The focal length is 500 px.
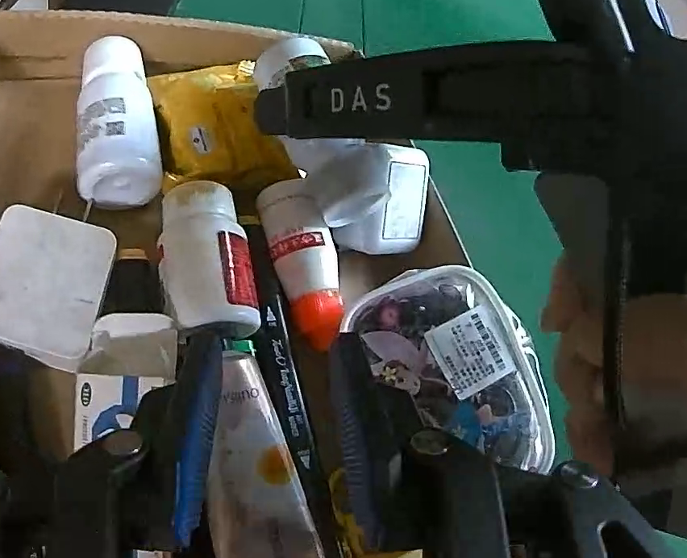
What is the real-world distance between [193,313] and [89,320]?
35 mm

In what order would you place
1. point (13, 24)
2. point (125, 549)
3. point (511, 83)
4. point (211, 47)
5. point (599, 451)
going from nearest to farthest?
point (125, 549)
point (511, 83)
point (599, 451)
point (13, 24)
point (211, 47)

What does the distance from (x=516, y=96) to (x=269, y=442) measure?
9.3cm

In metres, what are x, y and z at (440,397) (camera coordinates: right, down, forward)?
(0.036, 0.043, 0.176)

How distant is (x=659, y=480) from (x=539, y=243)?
221 millimetres

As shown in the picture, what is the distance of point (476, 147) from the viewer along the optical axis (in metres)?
0.33

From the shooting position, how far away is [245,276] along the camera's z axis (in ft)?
0.55

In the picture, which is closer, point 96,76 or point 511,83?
point 511,83

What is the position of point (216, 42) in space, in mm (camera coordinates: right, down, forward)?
(-62, -118, 221)

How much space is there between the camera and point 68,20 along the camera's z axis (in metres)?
0.17

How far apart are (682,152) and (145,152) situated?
0.17 meters

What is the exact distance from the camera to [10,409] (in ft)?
0.45

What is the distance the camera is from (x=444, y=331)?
187 millimetres

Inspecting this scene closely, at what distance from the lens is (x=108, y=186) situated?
0.17 m

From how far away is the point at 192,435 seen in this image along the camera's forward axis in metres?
0.08

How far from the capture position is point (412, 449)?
0.259 ft

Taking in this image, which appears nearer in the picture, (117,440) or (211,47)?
(117,440)

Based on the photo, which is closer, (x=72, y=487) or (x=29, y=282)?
(x=72, y=487)

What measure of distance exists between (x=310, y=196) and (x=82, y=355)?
0.11 metres

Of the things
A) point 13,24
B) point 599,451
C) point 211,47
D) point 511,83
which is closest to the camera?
point 511,83

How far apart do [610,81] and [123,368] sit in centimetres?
15.1

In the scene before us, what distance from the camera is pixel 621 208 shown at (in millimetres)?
85

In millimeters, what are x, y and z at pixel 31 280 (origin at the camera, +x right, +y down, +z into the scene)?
(-103, 3, 142)
